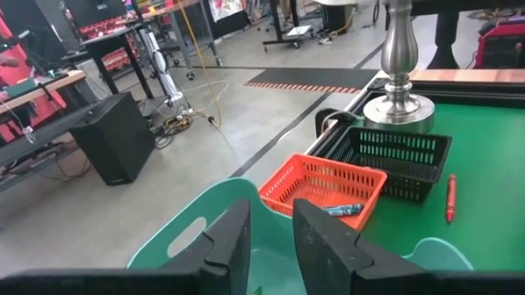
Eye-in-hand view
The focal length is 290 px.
For alignment with the blue crayon, the direction of travel is right.
Centering the claw on the teal bin at (274, 276) means moving it 1.0 in right and 8.2 in down.
With the gripper as reference, the orange bin at (330, 183) sits to the right.
Measured along the approach axis, the fingertips are short of the orange bin at (330, 183) by 12.7 in.
